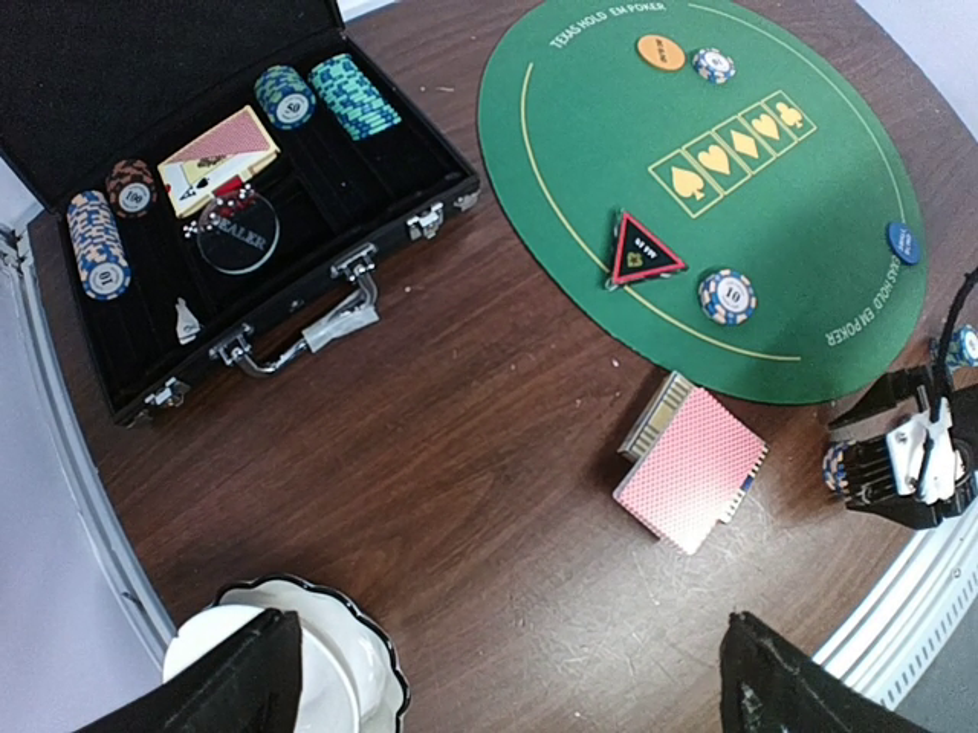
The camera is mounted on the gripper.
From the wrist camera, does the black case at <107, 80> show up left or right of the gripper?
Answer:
Measured against the claw, the black case at <107, 80> lies left.
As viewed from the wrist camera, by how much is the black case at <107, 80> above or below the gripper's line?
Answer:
In the wrist view, the vertical jog that puts the tool tip in line with the black case at <107, 80> is 18.7 centimeters up.
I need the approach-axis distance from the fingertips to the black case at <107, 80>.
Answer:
The approach depth from the fingertips to the black case at <107, 80> is about 27.0 centimeters.
